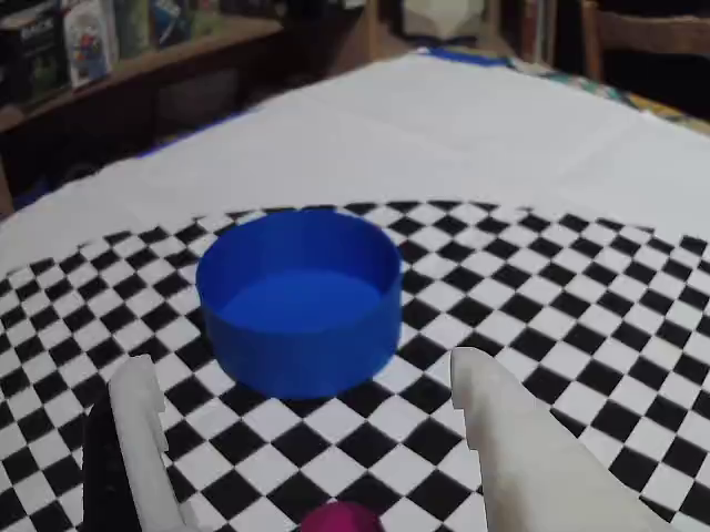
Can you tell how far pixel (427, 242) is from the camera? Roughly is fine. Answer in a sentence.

It's about 374 millimetres away.

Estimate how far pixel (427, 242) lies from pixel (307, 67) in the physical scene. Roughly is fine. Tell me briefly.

About 968 millimetres.

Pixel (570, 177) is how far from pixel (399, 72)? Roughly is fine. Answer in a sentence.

My estimate is 278 millimetres.

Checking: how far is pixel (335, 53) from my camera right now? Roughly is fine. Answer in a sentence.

It's roughly 1188 millimetres from the lens.

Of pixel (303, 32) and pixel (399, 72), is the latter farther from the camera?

no

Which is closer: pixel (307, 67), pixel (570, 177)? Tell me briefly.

Should be pixel (570, 177).

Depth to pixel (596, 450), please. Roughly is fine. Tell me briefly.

Around 242 millimetres.

